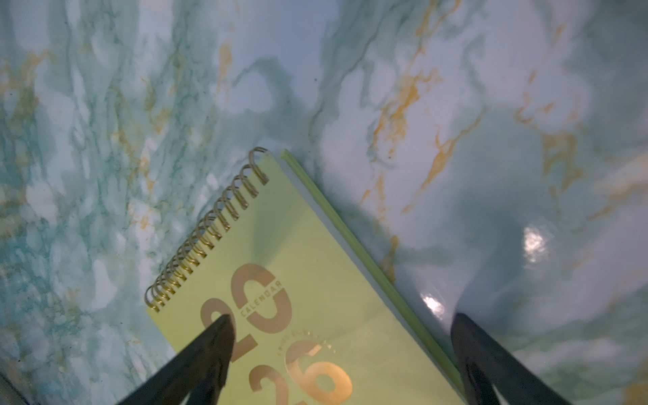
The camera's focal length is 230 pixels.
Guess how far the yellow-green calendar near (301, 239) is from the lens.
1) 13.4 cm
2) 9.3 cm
2

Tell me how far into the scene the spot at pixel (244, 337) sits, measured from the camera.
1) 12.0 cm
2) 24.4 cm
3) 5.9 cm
1

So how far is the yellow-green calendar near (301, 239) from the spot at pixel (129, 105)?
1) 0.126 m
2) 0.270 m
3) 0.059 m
1

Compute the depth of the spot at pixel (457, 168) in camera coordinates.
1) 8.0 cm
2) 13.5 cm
1

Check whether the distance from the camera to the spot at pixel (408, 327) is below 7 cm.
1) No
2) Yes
1

